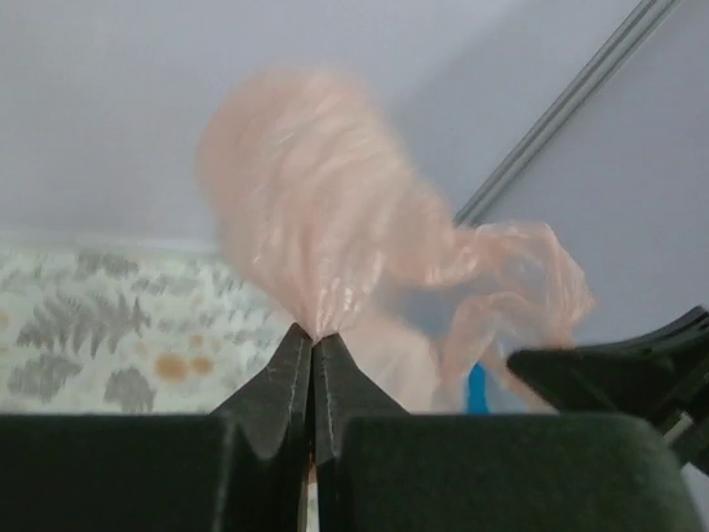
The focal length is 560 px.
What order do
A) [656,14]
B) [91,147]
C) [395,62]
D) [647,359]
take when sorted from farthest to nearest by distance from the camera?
1. [656,14]
2. [395,62]
3. [91,147]
4. [647,359]

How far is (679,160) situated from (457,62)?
33.0cm

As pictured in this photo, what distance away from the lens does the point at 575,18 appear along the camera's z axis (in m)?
0.766

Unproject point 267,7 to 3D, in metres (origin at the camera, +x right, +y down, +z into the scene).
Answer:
(-0.091, -0.272, 0.572)

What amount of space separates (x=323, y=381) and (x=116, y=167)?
632 mm

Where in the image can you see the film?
(329, 200)

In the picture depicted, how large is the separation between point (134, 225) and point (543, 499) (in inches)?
30.21

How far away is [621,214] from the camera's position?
829 millimetres

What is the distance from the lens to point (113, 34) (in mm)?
526

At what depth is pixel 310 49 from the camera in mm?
633

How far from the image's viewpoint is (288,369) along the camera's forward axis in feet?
0.346

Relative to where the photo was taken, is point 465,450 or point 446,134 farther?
point 446,134

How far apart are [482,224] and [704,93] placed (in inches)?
15.28

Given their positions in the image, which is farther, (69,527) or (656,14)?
(656,14)

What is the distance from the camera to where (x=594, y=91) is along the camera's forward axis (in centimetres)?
86.3

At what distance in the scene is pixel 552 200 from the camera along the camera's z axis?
2.996 ft

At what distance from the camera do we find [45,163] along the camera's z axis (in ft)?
1.985

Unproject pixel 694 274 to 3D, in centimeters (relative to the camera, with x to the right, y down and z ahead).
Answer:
(44.7, 1.1, 75.3)
